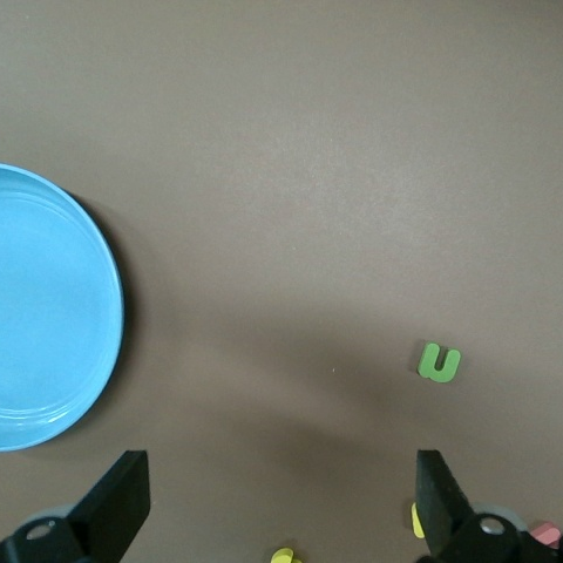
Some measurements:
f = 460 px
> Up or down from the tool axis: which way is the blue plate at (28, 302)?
up
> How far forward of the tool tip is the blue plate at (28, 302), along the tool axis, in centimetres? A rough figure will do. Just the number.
17
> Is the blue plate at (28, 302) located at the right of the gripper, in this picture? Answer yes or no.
No.
